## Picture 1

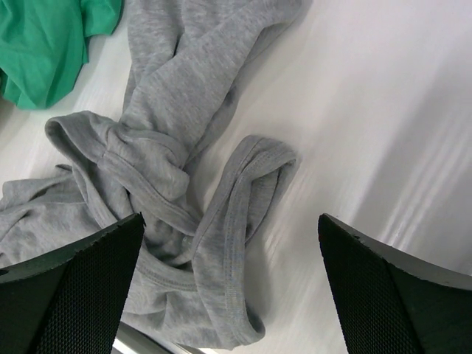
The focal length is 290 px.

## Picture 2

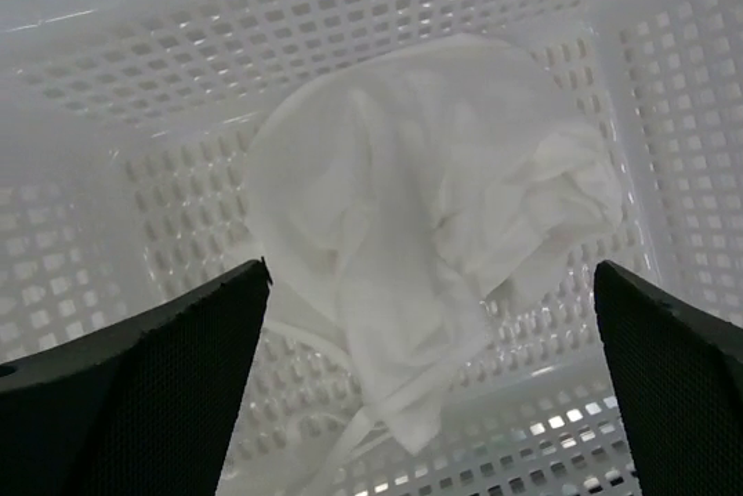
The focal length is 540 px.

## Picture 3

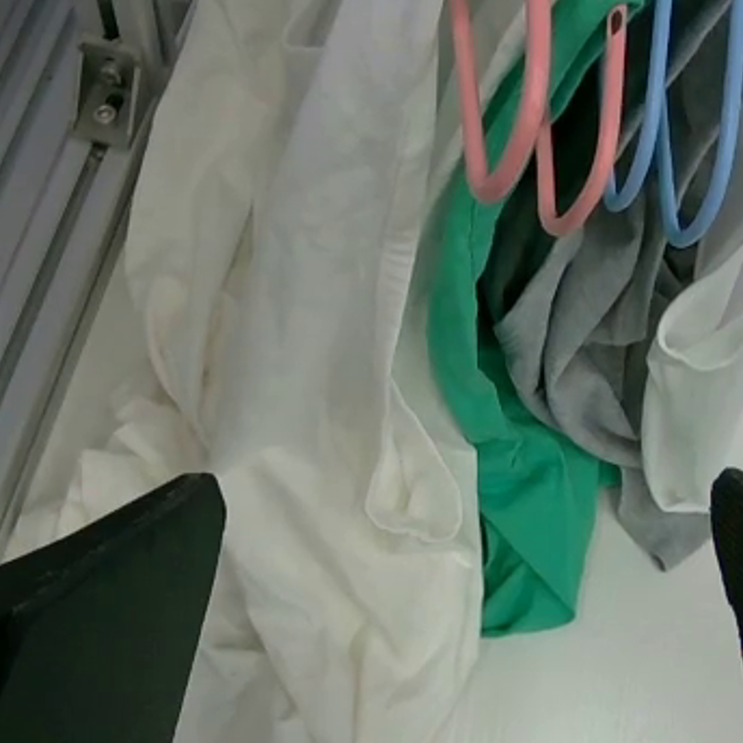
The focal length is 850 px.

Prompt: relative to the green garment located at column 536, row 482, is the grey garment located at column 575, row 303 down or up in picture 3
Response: Up

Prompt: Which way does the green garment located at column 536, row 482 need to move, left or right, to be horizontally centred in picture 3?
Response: Left

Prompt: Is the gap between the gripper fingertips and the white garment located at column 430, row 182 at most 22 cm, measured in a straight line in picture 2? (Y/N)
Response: Y

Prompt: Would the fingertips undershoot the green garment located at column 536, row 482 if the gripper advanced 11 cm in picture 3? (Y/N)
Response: Y

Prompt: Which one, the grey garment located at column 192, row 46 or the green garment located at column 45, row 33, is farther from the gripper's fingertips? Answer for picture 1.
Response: The green garment

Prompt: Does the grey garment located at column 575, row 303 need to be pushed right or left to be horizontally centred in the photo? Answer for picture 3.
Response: Left

